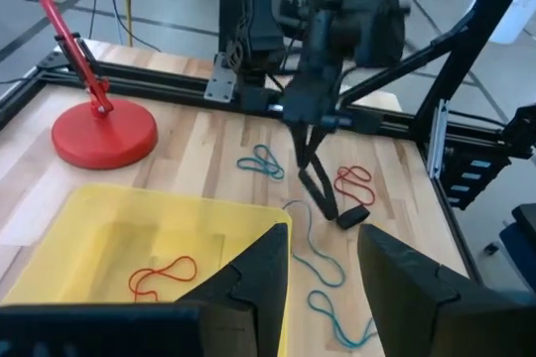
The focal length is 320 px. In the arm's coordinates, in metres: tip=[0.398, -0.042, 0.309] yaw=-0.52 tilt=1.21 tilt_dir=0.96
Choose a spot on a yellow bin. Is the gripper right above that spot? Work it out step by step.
Yellow bin: pixel (105, 238)
Spot straight below the gripper: below the picture
Gap right in the picture ≈ -0.194 m
Gap up in the picture ≈ 0.185 m
Picture right, in the arm's axes = (cos(yaw), sin(yaw)) = (cos(-0.52), sin(-0.52)) = (0.868, -0.497)
Picture up, in the arm's axes = (-sin(yaw), cos(yaw)) = (0.497, 0.868)
Move = gap right × picture right + gap up × picture up = -0.194 × (0.868, -0.497) + 0.185 × (0.497, 0.868) = (-0.076, 0.257) m
New position = tip + move = (0.398, -0.042) + (-0.076, 0.257) = (0.322, 0.215) m
Length of the move = √((-0.076)² + 0.257²) = 0.268 m
Lined up (within 0.02 m)? 0.268 ≥ 0.02, so no
